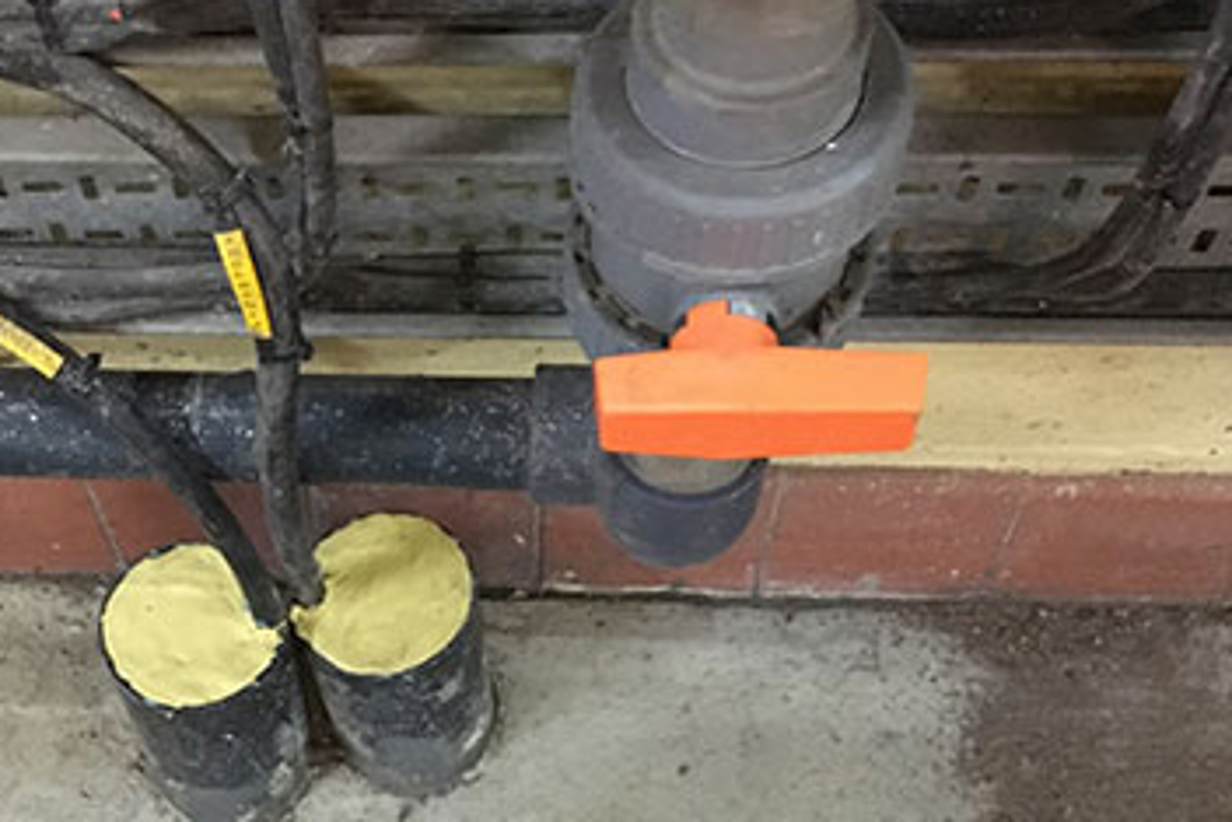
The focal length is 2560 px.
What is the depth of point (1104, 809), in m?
1.41
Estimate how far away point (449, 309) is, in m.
1.25
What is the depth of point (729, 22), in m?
0.89
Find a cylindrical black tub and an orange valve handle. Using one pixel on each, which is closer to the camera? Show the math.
Cylindrical black tub: pixel (225, 743), depth ≈ 136.0 cm
Orange valve handle: pixel (754, 393), depth ≈ 92.8 cm
Depths: 92.8 < 136.0
Answer: orange valve handle
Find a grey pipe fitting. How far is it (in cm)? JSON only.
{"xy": [726, 208], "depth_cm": 92.4}
